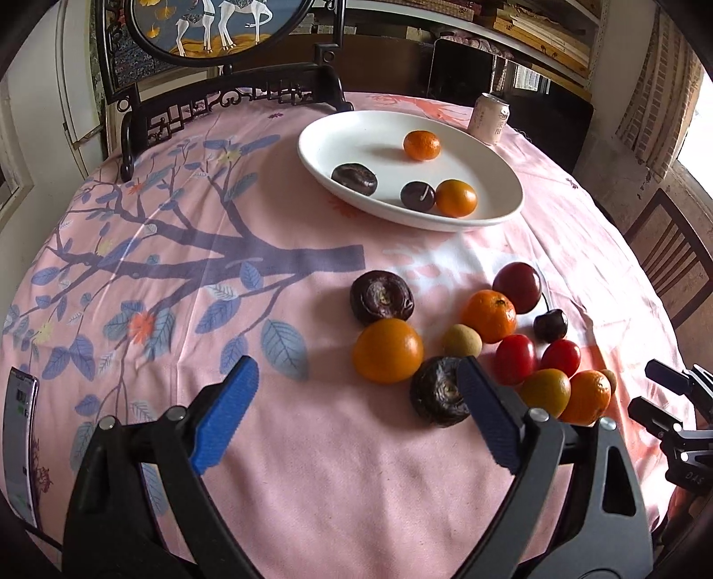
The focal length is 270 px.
> What's the camera-distance offset of the surface at (456, 397) beyond the surface at (212, 413)?
around 0.061 meters
> distance from the surface at (570, 323) to the surface at (456, 397)?
around 0.152 meters
> Distance to the surface at (406, 132) exceeds distance to the surface at (220, 447) by how much?
around 0.276 meters
> whether the surface at (276, 287) is farther from the viewer than the surface at (514, 124)
Return a boolean.
false
> Find the depth of the surface at (570, 323).
around 0.189 meters
> What is the true 3D distance from the surface at (514, 124) to the surface at (276, 287)?
around 2.379 meters
